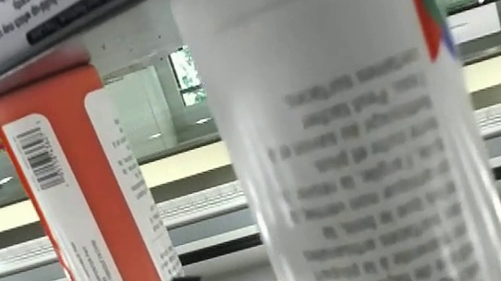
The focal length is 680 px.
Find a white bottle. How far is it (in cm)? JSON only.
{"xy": [312, 27], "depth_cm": 11.7}
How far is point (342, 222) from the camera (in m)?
0.125
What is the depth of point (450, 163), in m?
0.124
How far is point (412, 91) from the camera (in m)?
0.120
